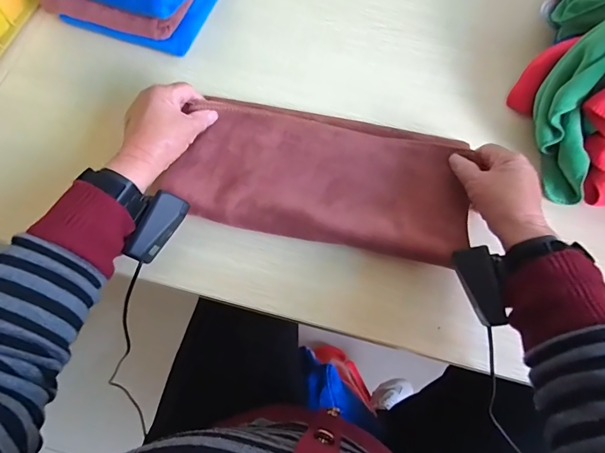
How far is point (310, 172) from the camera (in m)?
0.413
